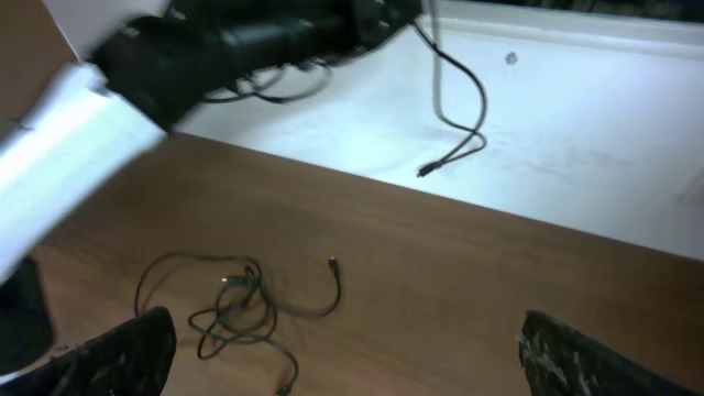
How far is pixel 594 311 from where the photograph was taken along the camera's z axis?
624 millimetres

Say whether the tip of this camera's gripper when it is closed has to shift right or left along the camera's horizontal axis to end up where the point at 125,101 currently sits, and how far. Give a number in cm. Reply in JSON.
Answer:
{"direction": "left", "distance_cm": 14.9}

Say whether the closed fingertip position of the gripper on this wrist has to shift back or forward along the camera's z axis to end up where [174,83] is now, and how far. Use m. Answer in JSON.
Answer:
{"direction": "forward", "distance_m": 0.151}

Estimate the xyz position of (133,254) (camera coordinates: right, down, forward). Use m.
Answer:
(-0.436, 0.117, 0.718)

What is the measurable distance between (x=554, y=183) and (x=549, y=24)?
301mm

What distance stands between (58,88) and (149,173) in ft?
2.348

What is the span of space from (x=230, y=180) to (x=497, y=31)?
647 millimetres

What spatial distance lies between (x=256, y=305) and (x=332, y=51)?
480mm

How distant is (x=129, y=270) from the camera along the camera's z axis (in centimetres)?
69.3

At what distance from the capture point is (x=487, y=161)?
0.717m

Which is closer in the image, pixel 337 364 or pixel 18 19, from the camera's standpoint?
pixel 337 364

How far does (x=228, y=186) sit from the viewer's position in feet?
2.810

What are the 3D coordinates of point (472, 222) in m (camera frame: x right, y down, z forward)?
(0.266, 0.055, 0.768)

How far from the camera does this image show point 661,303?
63.5cm

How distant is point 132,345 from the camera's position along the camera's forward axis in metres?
0.077

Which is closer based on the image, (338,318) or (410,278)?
(338,318)

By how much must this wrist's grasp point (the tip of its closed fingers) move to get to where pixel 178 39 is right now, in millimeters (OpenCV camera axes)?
(-116, -143, 148)

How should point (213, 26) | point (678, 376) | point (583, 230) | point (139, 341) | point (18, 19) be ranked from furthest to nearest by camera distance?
1. point (18, 19)
2. point (583, 230)
3. point (678, 376)
4. point (213, 26)
5. point (139, 341)

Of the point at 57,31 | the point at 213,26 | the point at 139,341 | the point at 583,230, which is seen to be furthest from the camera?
the point at 57,31

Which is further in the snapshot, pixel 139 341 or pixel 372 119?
pixel 372 119

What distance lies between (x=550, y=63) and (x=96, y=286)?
2.908 feet

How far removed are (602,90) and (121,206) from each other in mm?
972

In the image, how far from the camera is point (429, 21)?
1.900 feet

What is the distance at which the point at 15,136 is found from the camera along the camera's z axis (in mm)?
230

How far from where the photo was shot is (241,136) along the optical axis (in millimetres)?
938

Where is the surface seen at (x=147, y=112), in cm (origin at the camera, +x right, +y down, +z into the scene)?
(-14.0, -5.9, 24.7)

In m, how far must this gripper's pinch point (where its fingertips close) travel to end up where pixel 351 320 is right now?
0.553
